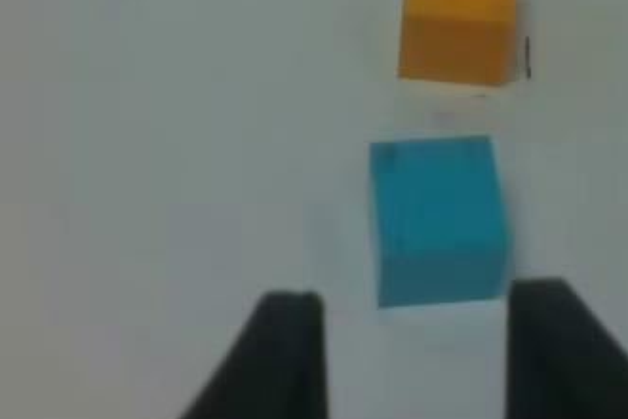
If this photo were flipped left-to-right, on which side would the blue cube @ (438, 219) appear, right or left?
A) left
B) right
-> A
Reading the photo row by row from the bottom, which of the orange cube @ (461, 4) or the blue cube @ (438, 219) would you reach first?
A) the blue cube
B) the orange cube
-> A
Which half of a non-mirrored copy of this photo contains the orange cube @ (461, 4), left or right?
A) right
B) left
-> A
